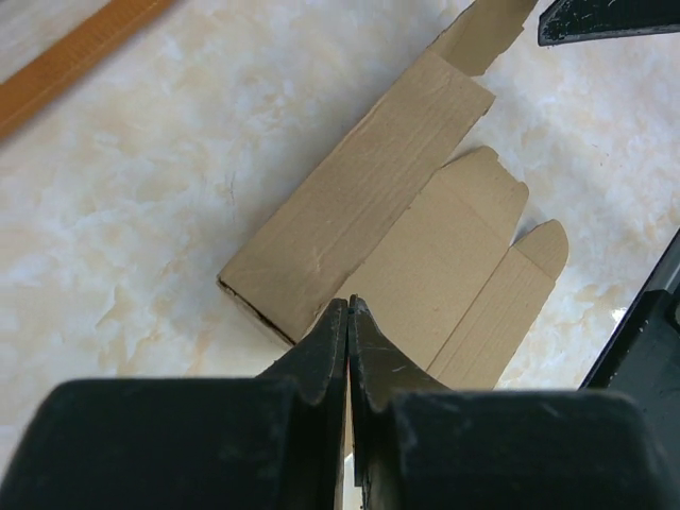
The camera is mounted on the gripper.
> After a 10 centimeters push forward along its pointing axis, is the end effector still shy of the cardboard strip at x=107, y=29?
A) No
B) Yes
B) Yes
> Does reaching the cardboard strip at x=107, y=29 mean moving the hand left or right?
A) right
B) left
B) left
